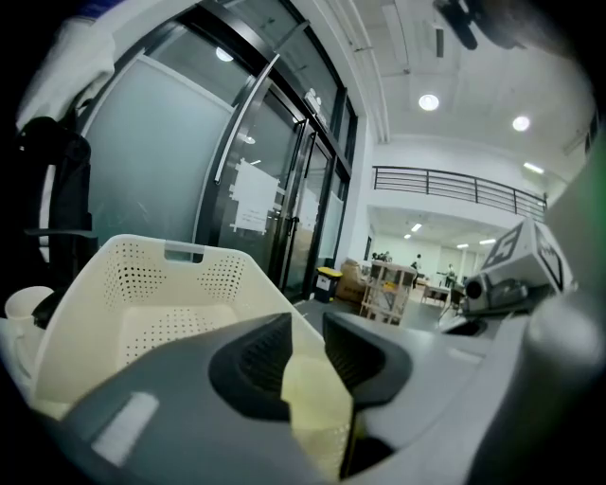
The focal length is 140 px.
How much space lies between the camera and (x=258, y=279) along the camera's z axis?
0.816 ft

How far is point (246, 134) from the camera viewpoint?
935mm

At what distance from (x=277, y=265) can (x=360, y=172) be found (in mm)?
2760

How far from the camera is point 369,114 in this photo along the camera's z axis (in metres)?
2.917

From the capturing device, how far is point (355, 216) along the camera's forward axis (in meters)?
2.963

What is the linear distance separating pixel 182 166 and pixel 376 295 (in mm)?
2327

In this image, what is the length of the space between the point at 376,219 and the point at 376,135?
111.52 inches

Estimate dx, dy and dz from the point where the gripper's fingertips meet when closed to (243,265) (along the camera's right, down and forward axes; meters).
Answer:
(-0.144, -0.001, 0.178)

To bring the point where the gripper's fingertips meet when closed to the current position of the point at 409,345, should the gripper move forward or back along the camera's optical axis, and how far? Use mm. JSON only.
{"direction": "back", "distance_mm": 67}

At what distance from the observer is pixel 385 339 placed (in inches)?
2.04

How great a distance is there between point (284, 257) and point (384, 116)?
4.508 metres

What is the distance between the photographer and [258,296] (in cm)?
24.1

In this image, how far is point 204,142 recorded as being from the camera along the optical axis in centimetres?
75.0

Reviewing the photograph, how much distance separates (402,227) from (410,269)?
3930 mm

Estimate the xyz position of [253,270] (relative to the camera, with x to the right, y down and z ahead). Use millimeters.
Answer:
(-105, 57, 264)

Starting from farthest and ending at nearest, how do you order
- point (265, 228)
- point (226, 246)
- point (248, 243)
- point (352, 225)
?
point (352, 225) > point (265, 228) > point (248, 243) > point (226, 246)

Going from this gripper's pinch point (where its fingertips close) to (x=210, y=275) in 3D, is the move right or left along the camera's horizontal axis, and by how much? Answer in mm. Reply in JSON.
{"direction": "left", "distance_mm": 207}

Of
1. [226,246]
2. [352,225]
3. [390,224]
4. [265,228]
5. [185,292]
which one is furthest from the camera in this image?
[390,224]

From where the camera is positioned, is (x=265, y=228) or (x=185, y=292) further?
(x=265, y=228)

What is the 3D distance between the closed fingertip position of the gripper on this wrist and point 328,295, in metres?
2.364

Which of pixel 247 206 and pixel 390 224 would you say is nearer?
pixel 247 206

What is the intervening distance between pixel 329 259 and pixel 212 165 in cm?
269.9

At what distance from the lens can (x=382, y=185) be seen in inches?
150.72

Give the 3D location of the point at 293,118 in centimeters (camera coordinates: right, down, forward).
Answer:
(-16.9, -143.3, 136.3)

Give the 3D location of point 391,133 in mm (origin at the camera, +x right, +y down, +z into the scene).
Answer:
(2716, -3511, 3566)

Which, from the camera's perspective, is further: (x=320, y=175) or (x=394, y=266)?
(x=320, y=175)

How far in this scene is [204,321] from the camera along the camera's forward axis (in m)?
0.227
